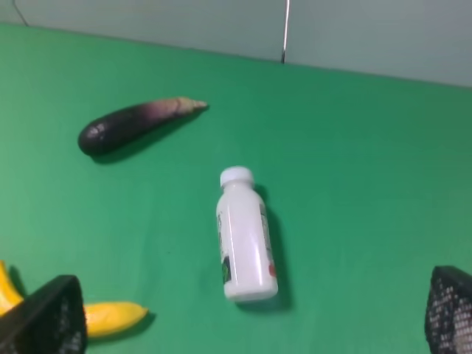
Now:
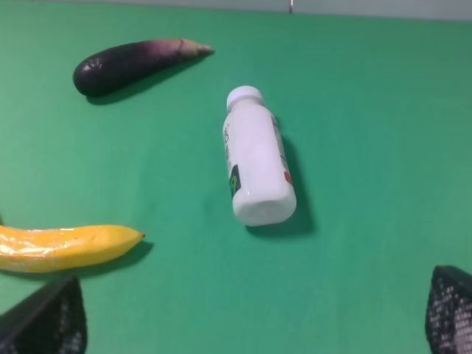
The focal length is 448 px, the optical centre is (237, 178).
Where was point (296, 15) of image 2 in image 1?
[286, 66]
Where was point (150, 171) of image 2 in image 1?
[151, 240]
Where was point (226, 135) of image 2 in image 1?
[219, 220]
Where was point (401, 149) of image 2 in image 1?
[368, 229]
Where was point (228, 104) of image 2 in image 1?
[222, 183]
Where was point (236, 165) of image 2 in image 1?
[227, 256]
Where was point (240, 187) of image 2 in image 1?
[230, 279]
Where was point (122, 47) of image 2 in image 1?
[123, 111]
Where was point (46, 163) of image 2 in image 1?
[58, 227]
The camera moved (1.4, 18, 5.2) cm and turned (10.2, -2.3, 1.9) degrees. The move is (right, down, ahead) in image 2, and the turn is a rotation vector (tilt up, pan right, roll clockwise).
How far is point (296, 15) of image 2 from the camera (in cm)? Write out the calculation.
Match in image 1: (286, 66)
Lens distortion: small
With the camera's turn undone = (286, 66) rotated by (-10.2, 2.3, -1.9) degrees = (300, 146)
Parallax in y = 146 − 15 = 131 px
Pixels from centre = 146 − 178 = -32 px
Depth = (focal length × move down − pixels from centre × move ahead) / parallax = (448 × 18 − (-32) × 5.2) / 131 = (8064 − (-166.4)) / 131 = 8230.4 / 131 = 62.8 cm
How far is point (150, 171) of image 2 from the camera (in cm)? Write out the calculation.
Match in image 1: (151, 240)
Lens distortion: small
With the camera's turn undone = (151, 240) rotated by (-10.2, 2.3, -1.9) degrees = (170, 326)
Parallax in y = 326 − 171 = 155 px
Pixels from centre = 326 − 178 = 148 px
Depth = (focal length × move down − pixels from centre × move ahead) / parallax = (448 × 18 − 148 × 5.2) / 155 = (8064 − 769.6) / 155 = 7294.4 / 155 = 47.1 cm
